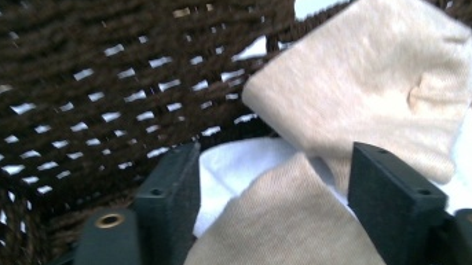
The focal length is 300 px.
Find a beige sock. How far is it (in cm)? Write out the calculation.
Pixel: (372, 83)
Endpoints: (317, 29), (449, 150)
Size in pixels = √((449 - 317)² + (150 - 29)²) = 179 px
Physical size ≈ 7.5 cm
Depth = focal length · physical size / size in pixels = 300 · 7.5 / 179 = 12.6 cm
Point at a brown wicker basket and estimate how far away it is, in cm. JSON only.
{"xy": [101, 72], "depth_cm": 11.2}
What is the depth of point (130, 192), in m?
0.163
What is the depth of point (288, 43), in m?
0.137
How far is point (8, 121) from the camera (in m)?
0.111
